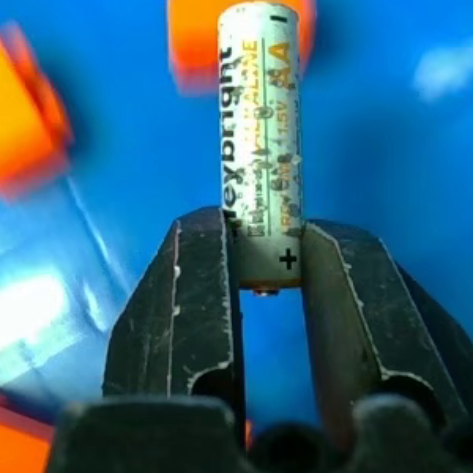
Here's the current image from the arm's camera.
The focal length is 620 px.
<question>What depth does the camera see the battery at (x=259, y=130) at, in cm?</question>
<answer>10.9 cm</answer>
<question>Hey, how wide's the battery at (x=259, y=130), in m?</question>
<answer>0.014 m</answer>
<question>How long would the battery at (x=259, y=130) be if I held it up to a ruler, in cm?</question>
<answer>5.2 cm</answer>
